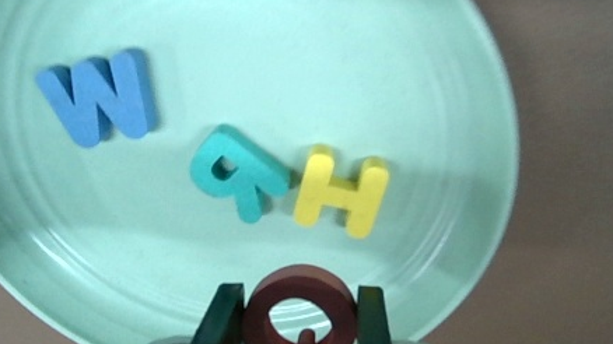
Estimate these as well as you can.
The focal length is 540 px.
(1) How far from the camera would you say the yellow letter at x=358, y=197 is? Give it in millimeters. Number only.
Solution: 199
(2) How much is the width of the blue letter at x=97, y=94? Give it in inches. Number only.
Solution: 1.4
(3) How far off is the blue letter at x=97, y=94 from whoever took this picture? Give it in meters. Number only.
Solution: 0.190
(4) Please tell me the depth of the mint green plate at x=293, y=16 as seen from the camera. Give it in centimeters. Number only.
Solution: 18.0
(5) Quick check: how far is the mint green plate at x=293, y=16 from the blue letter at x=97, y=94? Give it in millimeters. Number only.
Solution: 75
